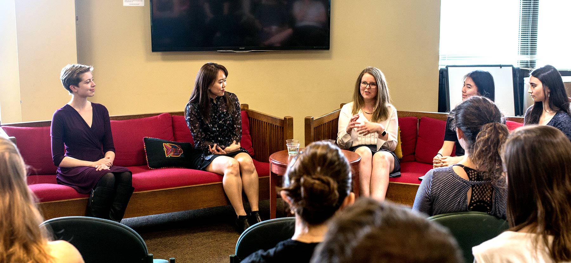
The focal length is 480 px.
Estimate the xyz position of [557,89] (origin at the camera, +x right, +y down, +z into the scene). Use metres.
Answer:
(1.75, -0.27, 3.07)

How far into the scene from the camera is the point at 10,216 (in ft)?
3.60

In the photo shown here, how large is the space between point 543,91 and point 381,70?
2084 millimetres

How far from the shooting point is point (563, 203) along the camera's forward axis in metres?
1.19

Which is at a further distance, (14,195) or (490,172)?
(490,172)

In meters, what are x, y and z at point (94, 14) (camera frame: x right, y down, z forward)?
(-1.65, -1.01, 4.12)

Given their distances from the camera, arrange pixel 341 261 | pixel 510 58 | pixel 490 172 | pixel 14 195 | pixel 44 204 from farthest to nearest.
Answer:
pixel 510 58, pixel 44 204, pixel 490 172, pixel 14 195, pixel 341 261

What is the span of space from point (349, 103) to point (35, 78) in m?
2.54

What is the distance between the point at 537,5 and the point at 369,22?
2019 mm

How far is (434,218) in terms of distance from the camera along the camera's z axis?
1500mm

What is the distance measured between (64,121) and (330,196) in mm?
2517

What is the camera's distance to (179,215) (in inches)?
148

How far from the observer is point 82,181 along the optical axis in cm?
301

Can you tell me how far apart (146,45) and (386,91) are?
7.18 feet

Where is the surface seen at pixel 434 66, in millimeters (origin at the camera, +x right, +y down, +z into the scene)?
(1605, -695, 5125)

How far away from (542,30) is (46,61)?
5.11 meters

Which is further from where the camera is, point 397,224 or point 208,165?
point 208,165

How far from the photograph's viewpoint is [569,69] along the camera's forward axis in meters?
5.40

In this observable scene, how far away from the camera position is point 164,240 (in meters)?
3.18

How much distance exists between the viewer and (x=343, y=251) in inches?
22.8

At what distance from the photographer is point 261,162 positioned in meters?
3.78

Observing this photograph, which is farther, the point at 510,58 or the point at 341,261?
the point at 510,58

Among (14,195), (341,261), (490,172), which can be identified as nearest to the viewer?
(341,261)
